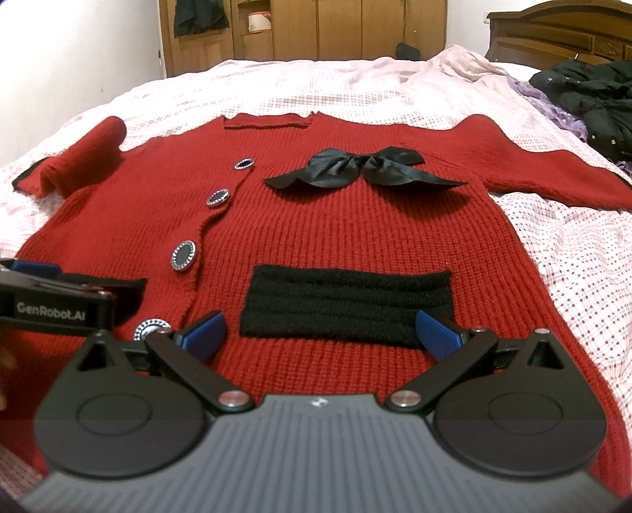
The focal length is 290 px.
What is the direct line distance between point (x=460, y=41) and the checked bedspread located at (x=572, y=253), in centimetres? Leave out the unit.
264
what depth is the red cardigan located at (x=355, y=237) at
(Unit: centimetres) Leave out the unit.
19
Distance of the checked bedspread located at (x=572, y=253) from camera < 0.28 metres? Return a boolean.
true
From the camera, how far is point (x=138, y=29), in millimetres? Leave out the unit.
2023
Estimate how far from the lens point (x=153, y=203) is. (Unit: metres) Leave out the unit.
0.24
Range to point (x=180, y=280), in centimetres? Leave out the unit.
17
